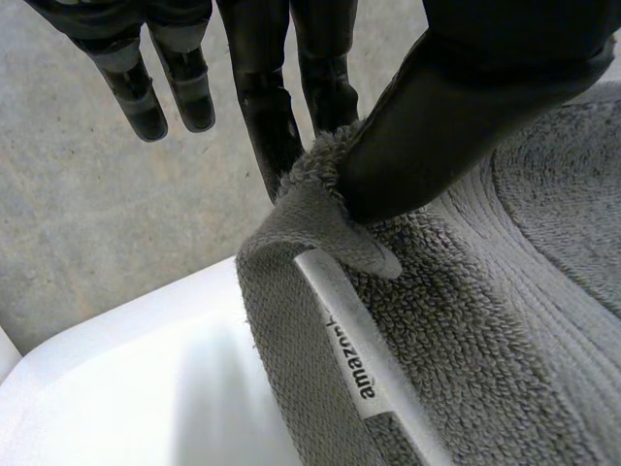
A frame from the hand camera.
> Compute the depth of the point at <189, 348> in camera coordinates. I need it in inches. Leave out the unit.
13.3
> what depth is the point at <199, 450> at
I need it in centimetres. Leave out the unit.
22.1
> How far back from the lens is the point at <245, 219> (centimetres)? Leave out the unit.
54.8
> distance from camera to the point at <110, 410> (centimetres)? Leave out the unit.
29.1
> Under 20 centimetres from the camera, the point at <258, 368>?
nope
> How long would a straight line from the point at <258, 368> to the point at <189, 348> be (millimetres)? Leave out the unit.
92
